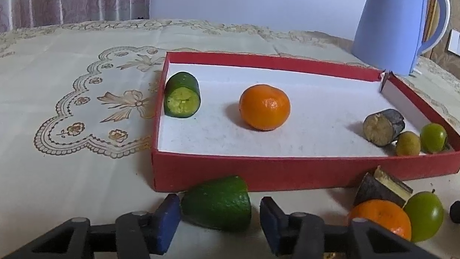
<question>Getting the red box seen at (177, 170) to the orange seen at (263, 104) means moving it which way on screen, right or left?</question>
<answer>right</answer>
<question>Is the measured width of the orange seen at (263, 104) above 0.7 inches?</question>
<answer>yep</answer>
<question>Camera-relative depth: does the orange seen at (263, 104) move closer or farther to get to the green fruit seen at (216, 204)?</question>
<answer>closer</answer>
